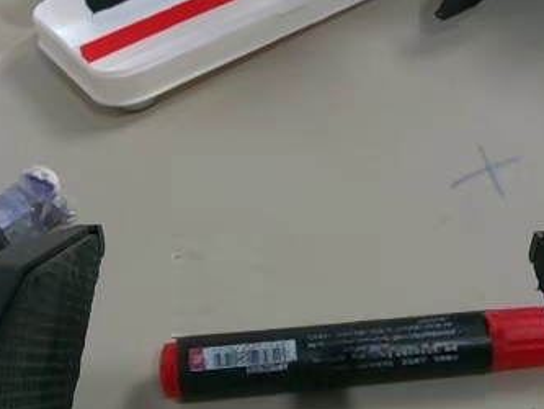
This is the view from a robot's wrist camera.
Operator: How much further from the lens than the spot at pixel (298, 324) is the spot at pixel (441, 10)?
Options: 42.1 cm | 9.5 cm | 15.7 cm | 25.7 cm
Robot: 9.5 cm
Operator: Which is the more faraway one, the spot at pixel (36, 95) or the spot at pixel (409, 278)?
Options: the spot at pixel (36, 95) | the spot at pixel (409, 278)
Robot: the spot at pixel (36, 95)
Operator: The spot at pixel (443, 391) — depth?
Options: 33.4 cm | 18.4 cm
Robot: 18.4 cm
Operator: Measure how far the spot at pixel (156, 54) and the spot at pixel (409, 278) are from each other.
Options: 16.4 cm | 27.6 cm | 9.8 cm | 46.4 cm
Robot: 16.4 cm
Operator: Which sits closer to the camera, the spot at pixel (156, 54) or the spot at pixel (10, 324), in this frame?
Options: the spot at pixel (10, 324) | the spot at pixel (156, 54)
Robot: the spot at pixel (10, 324)
Operator: What's the as-the-crow-flies distance from the spot at pixel (441, 10) to the spot at pixel (443, 391)?
Options: 18.5 cm | 9.9 cm
Robot: 18.5 cm
